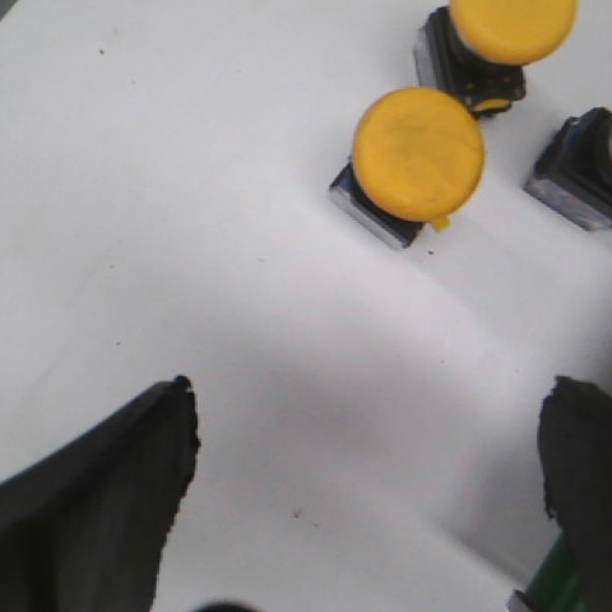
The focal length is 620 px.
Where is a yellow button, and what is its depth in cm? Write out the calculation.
Location: (417, 156)
Edge pixels: (371, 106), (466, 201)
Span in pixels = √((466 - 371)² + (201 - 106)²) = 134 px
Physical span ≈ 3.7 cm
Distance = focal length · physical span / span in pixels = 620 · 3.7 / 134 = 17.1 cm
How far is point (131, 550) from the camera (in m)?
0.093
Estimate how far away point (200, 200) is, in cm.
24.0
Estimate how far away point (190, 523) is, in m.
0.232
